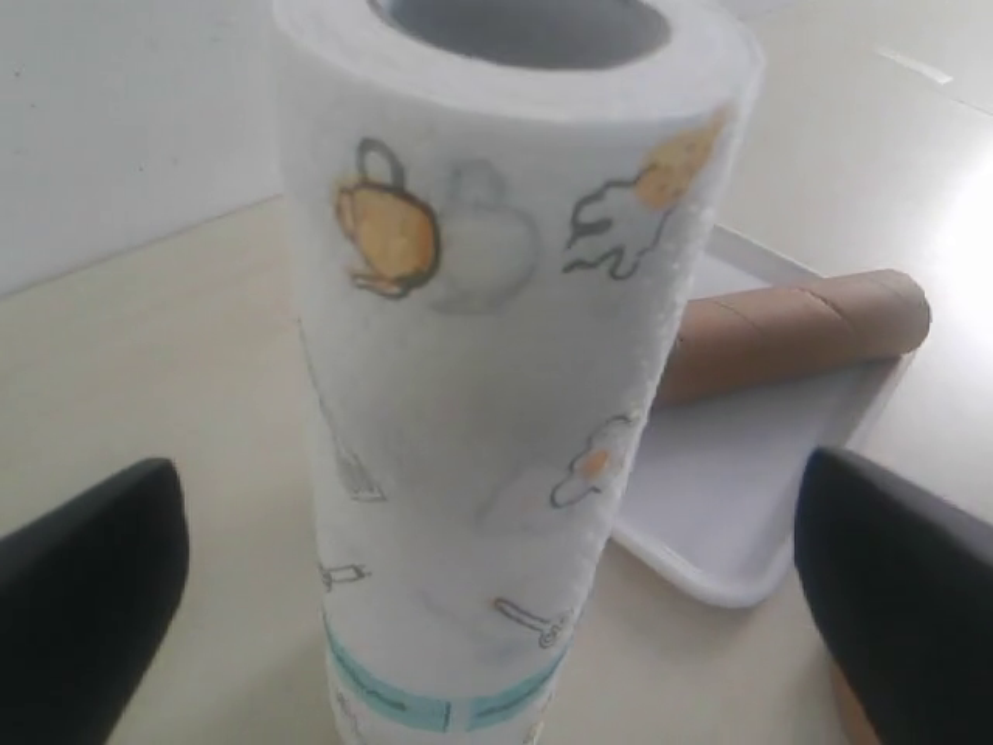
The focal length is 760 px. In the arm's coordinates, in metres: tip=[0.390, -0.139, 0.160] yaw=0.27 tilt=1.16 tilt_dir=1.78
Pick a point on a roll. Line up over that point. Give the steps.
Roll: at (498, 357)
Going straight down, the gripper lands: below the picture
Offset right in the picture ≈ -0.004 m
Offset up in the picture ≈ 0.021 m
Picture right, in the arm's axes = (cos(yaw), sin(yaw)) = (cos(0.27), sin(0.27)) = (0.964, 0.267)
Picture up, in the arm's axes = (-sin(yaw), cos(yaw)) = (-0.267, 0.964)
Move = offset right · picture right + offset up · picture up = -0.004 · (0.964, 0.267) + 0.021 · (-0.267, 0.964) = (-0.009, 0.019) m
New position = tip + move = (0.390, -0.139) + (-0.009, 0.019) = (0.381, -0.120) m
Length of the move = √((-0.009)² + 0.019²) = 0.021 m
Already lined up (within 0.02 m)? 0.021 ≥ 0.02, so no
